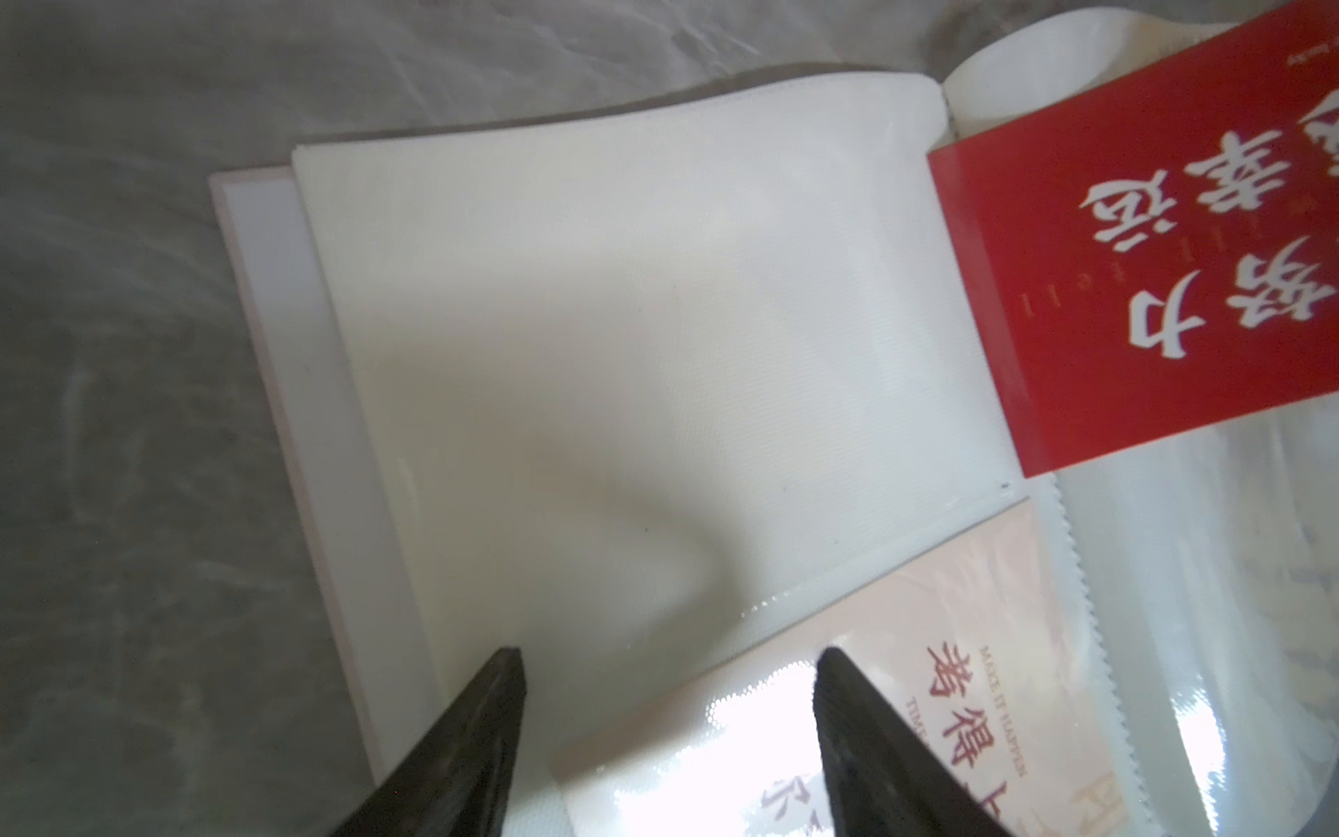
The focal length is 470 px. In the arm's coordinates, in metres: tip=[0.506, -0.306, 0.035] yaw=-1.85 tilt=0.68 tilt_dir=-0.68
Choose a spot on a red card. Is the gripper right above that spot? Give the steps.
Red card: at (1141, 213)
Going straight down, the gripper lands at: (651, 659)
Offset right in the picture: about 0.126 m
Offset up in the picture: about 0.104 m
Picture right, in the arm's axes = (cos(yaw), sin(yaw)) = (cos(-1.85), sin(-1.85)) = (-0.276, -0.961)
Picture up, in the arm's axes = (-sin(yaw), cos(yaw)) = (0.961, -0.276)
Move = offset right * picture right + offset up * picture up = 0.126 * (-0.276, -0.961) + 0.104 * (0.961, -0.276) = (0.065, -0.150) m
Goal = tip + move = (0.506, -0.306) + (0.065, -0.150) = (0.571, -0.456) m
Length of the move = sqrt(0.065^2 + (-0.150)^2) = 0.163 m
Lined up (within 0.02 m)? 0.163 >= 0.02, so no
